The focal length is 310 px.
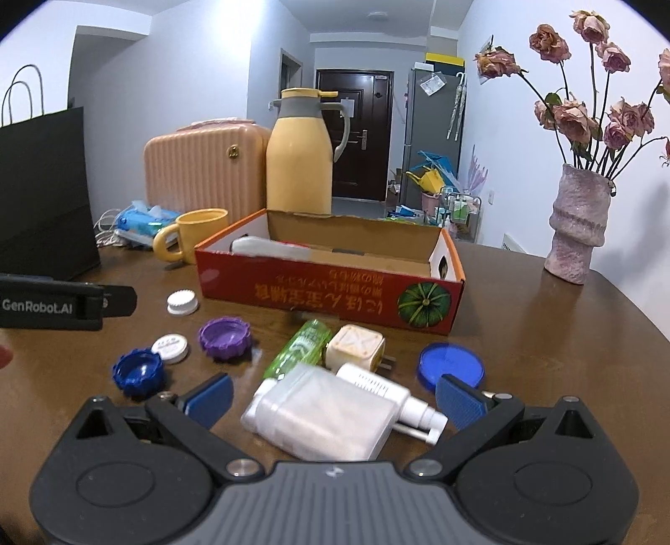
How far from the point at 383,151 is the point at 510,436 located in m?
4.79

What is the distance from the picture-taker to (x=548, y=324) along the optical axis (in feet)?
1.25

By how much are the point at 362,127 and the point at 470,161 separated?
2482 millimetres

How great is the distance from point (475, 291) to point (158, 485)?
489 mm

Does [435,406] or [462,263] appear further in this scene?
[462,263]

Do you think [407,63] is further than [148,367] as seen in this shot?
Yes

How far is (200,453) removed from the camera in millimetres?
59

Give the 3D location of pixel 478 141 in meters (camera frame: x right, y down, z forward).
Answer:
(1.099, -1.245, 1.996)

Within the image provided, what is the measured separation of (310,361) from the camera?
10.62 inches

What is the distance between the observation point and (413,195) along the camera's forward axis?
2.98m

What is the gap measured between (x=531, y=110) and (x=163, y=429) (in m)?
1.68

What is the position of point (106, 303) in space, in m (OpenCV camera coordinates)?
(-0.128, 0.000, 0.140)

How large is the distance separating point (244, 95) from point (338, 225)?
261.9cm

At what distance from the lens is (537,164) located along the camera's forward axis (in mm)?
1071

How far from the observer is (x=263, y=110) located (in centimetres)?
269.5

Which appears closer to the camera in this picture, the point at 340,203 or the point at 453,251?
the point at 453,251

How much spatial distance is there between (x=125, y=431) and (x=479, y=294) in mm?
482

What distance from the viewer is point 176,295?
0.37m

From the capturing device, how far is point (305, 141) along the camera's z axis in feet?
1.78

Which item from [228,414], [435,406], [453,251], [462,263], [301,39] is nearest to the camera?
[228,414]

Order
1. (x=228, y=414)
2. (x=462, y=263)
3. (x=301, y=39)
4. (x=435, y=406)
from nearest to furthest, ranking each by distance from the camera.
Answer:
(x=228, y=414)
(x=435, y=406)
(x=462, y=263)
(x=301, y=39)

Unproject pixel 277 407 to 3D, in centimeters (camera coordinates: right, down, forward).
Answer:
(-4.0, 7.0, 19.8)

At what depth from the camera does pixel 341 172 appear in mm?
4523
